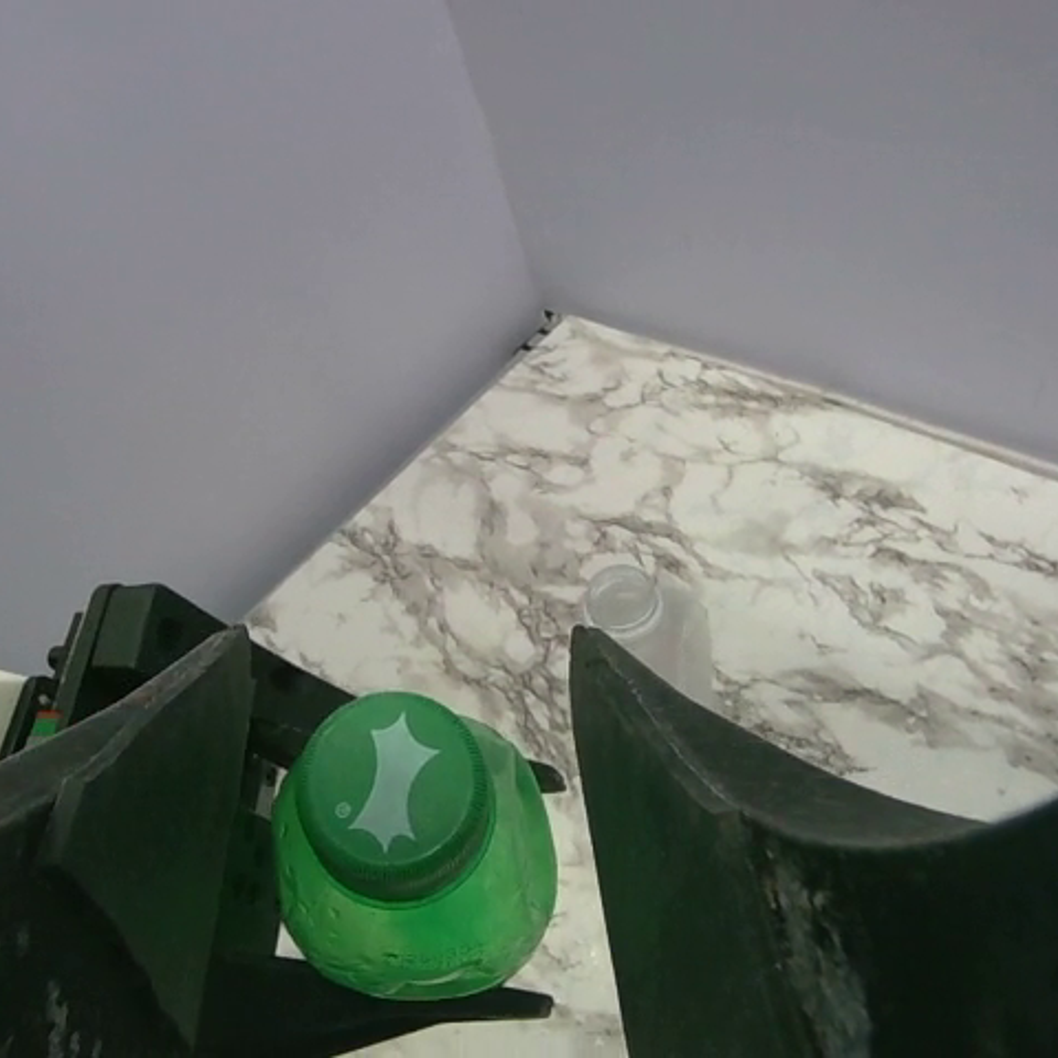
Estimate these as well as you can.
- the cap near [393, 772] grip opening: 3.3 cm
- closest between the small bottle near [651, 616] and the green bottle near [417, 858]: the green bottle
- depth at the cap near [393, 772]: 13.9 cm
- the green bottle near [417, 858] grasp width: 5.5 cm
